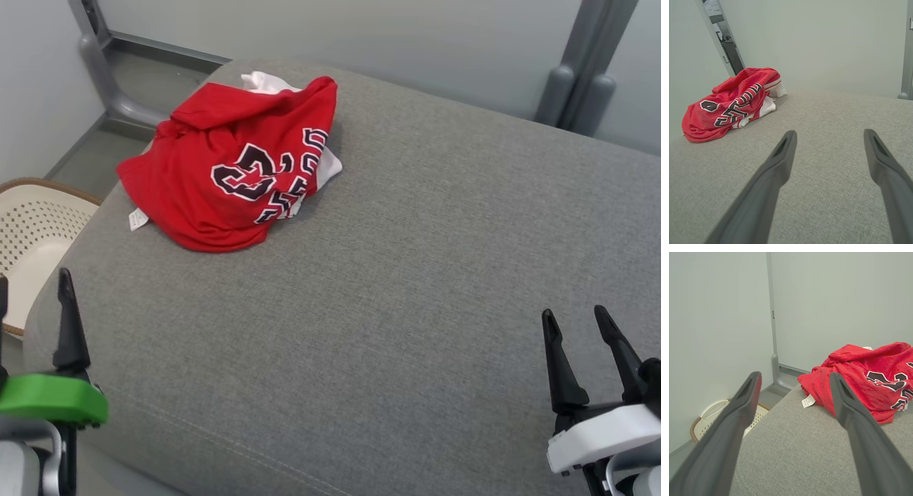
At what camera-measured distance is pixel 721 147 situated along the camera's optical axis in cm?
35.6

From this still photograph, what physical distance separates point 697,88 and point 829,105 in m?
0.695

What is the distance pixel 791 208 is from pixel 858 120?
190mm

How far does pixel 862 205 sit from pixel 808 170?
86mm

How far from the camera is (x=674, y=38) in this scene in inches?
29.46

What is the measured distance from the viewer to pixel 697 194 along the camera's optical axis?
275 mm

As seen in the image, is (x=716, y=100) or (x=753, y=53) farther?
(x=753, y=53)

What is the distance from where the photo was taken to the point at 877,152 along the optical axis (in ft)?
0.262

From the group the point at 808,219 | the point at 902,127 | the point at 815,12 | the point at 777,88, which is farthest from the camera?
the point at 815,12

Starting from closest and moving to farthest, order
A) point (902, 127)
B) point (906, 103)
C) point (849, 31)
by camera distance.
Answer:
point (902, 127) → point (906, 103) → point (849, 31)

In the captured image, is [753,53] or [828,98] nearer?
[828,98]

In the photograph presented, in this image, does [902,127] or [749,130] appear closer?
[902,127]

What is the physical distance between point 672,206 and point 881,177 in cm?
31.4

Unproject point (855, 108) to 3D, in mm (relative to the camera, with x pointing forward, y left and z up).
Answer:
(334, -135, 27)

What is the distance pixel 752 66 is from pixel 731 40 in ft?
0.659

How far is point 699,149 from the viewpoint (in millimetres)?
377

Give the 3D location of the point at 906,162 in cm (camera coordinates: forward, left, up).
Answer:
(19.0, -14.7, -5.2)

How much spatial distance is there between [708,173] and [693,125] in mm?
141

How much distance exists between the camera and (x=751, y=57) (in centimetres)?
109.4

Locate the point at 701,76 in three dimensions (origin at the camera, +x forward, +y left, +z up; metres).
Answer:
(0.840, 0.398, 0.210)

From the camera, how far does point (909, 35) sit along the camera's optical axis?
1.580 feet

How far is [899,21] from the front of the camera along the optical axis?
48.1 centimetres

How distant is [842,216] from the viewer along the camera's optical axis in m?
0.167
